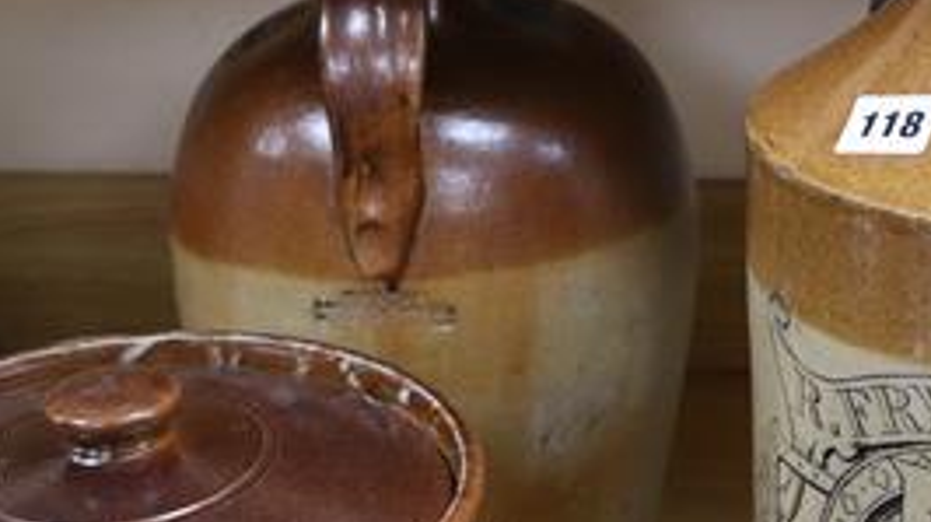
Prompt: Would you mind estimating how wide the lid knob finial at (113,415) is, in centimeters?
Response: About 3.9 cm, judging by the image.

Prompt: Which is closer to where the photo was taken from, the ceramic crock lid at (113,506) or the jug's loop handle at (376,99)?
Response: That's the ceramic crock lid.

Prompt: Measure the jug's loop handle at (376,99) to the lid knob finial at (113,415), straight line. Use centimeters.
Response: Just about 22.1 cm.

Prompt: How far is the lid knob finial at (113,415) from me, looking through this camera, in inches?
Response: That's 41.9 in.

